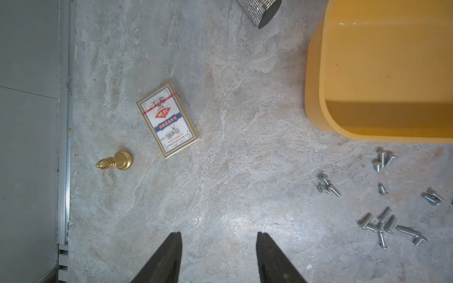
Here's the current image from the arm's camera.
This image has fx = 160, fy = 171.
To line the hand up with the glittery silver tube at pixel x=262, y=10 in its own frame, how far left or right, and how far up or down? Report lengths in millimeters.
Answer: Right by 49 mm; up by 140 mm
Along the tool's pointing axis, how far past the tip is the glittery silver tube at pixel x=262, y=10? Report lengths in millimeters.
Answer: About 179 mm
